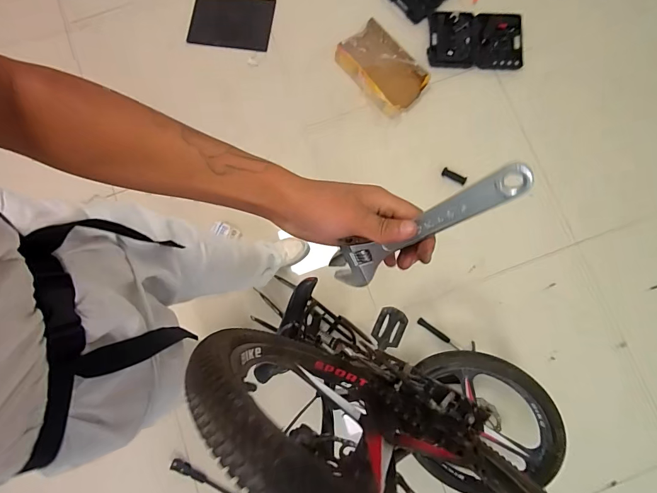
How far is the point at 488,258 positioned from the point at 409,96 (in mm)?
703

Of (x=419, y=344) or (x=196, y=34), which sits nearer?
(x=419, y=344)

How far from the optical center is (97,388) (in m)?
0.432

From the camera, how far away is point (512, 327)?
130.3 cm

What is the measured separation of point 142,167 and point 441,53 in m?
1.505

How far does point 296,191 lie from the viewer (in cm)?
30.4

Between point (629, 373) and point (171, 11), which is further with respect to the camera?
point (171, 11)

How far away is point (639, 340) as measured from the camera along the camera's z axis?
4.123ft

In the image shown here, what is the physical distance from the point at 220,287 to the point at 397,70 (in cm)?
111.2

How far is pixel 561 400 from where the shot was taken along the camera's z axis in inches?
49.74

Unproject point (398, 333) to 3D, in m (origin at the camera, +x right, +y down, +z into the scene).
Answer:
(0.160, 0.197, 0.832)

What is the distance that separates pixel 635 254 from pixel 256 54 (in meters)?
1.656

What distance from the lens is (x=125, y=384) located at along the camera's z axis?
1.526 ft

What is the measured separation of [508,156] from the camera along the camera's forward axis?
1336 millimetres

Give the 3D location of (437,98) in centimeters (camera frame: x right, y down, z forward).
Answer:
(43.6, -59.2, 145.2)

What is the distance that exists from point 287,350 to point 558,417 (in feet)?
2.907

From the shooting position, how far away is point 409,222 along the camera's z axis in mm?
296

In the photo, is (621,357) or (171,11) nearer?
(621,357)

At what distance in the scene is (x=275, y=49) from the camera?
1.534m

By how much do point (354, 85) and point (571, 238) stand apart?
40.24 inches

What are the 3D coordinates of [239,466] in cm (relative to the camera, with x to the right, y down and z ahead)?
(-6.3, 15.6, 26.4)
